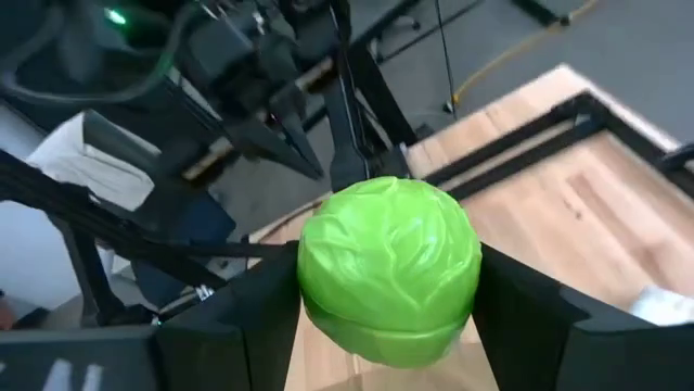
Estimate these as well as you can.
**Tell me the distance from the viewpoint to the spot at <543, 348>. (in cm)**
About 6.6 cm

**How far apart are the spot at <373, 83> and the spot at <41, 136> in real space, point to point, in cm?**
About 260.5 cm

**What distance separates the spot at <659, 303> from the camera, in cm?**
About 36.7 cm

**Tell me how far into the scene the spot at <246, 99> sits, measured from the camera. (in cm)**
About 29.5 cm

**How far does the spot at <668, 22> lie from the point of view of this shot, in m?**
About 1.604 m

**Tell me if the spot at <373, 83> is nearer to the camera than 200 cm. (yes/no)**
Yes

